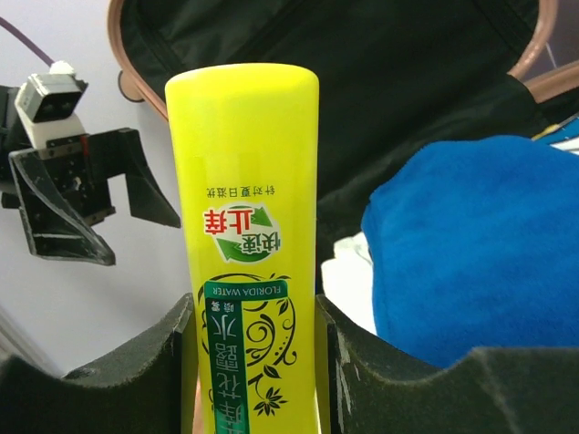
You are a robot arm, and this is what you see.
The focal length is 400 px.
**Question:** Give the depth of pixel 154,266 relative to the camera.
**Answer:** about 70.0 centimeters

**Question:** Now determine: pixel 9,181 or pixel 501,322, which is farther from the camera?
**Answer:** pixel 9,181

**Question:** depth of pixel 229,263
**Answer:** about 10.8 centimeters

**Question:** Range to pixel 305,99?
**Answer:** about 10.7 centimeters

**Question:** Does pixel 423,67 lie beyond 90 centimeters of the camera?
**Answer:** no

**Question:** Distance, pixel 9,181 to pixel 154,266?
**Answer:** about 32.1 centimeters

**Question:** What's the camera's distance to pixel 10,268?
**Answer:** about 72.6 centimeters

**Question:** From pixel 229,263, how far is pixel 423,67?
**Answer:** about 41.7 centimeters

